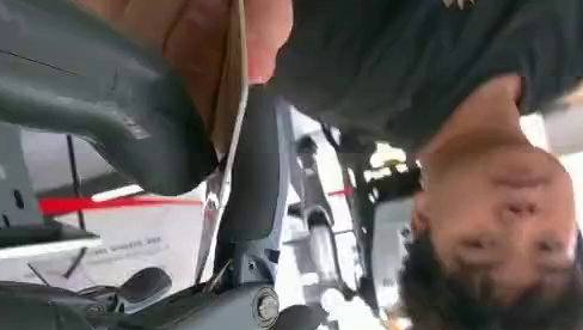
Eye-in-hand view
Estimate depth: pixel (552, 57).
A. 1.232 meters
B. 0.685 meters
B
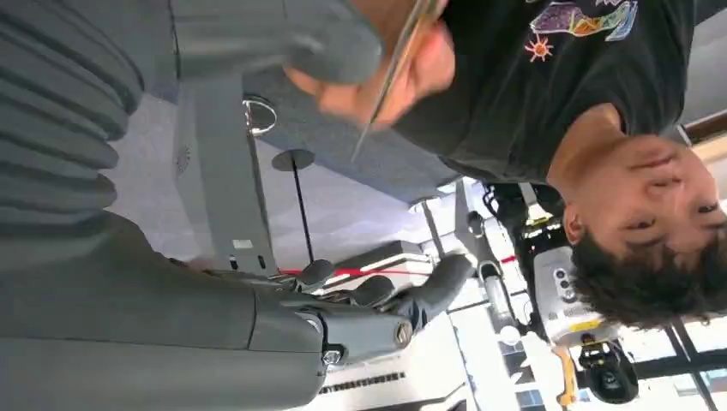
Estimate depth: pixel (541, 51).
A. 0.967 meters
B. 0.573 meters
B
